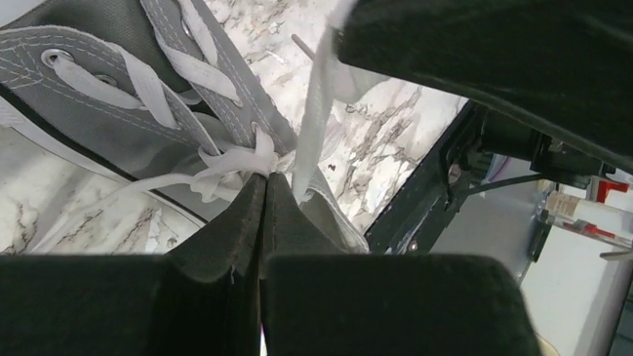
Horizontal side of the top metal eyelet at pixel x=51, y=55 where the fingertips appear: right
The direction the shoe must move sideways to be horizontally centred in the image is right.
